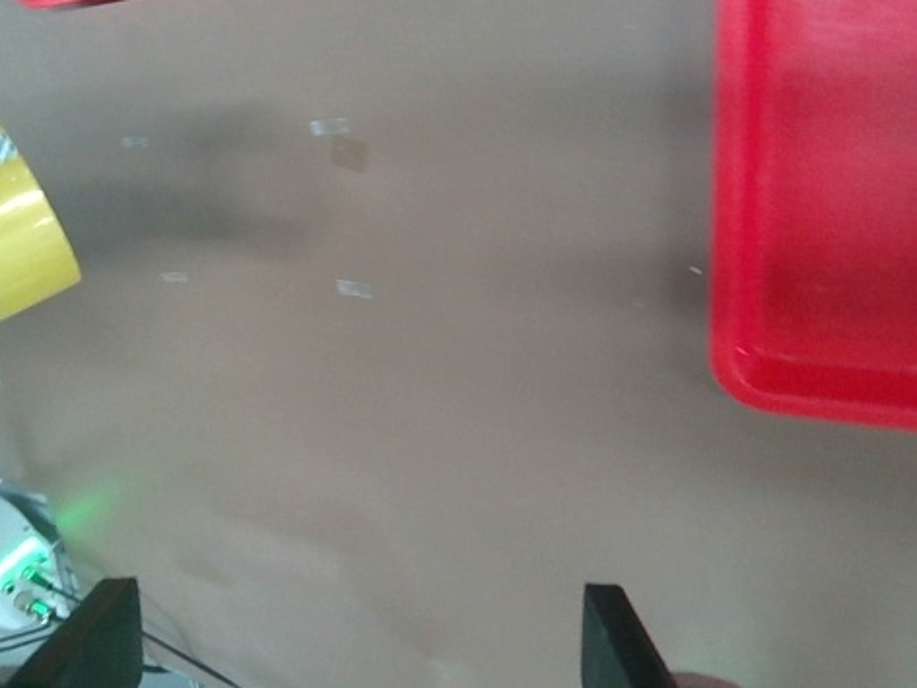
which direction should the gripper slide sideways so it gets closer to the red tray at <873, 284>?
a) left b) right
b)
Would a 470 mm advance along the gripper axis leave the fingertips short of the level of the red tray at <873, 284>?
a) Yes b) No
b)
